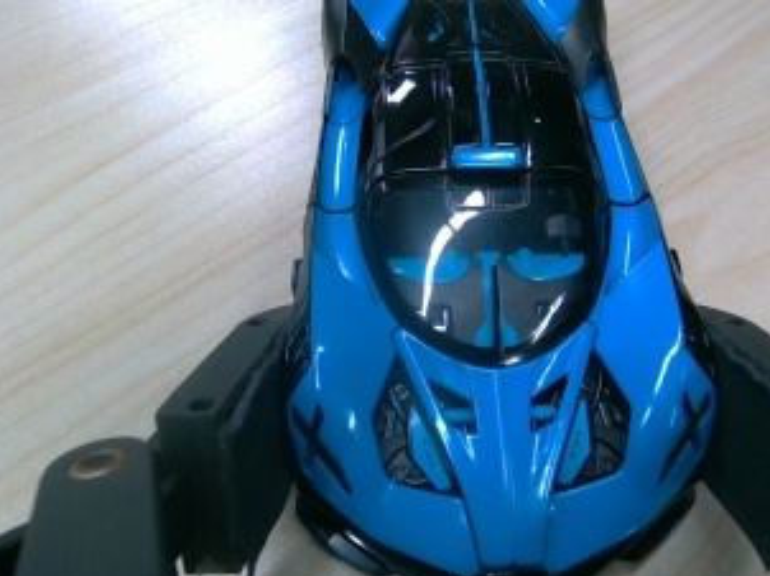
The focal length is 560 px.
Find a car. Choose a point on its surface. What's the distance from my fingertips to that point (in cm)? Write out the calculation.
Where the fingertips would meet: pixel (483, 343), depth ≈ 11.4 cm
Car: pixel (501, 396), depth ≈ 7.3 cm
Ahead = object depth - fingertip depth = 7.3 - 11.4 = -4.1 cm
Right of the fingertips ≈ -0.1 cm
Down from the fingertips ≈ 0.4 cm
Straight-line distance = √(ahead² + right² + down²) = √((-4.1)² + (-0.1)² + 0.4²) = 4.1 cm
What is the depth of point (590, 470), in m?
0.072
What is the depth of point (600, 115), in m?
0.094
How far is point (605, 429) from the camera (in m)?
0.074
